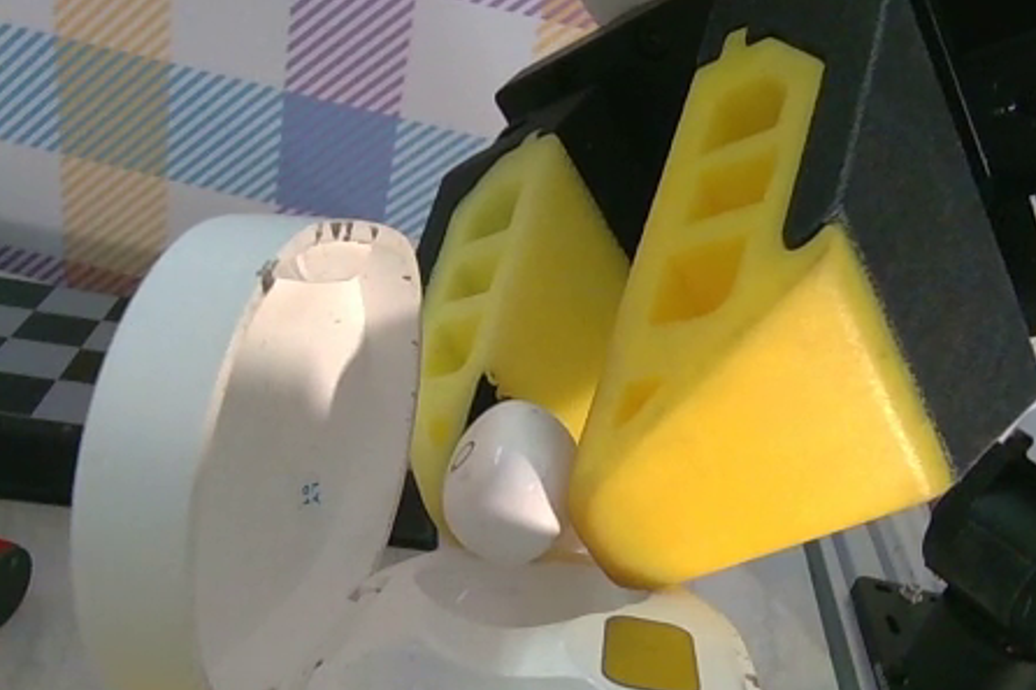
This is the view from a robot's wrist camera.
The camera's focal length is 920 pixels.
**Question:** Which way do you tap the hinged lid, right or left in this view, to open the gap between it and the white earbud located at (514, 456)?
**Answer:** left

**Question:** Nudging the hinged lid so it sits further from the image's vertical centre line means moving it which way, right or left?
**Answer:** left

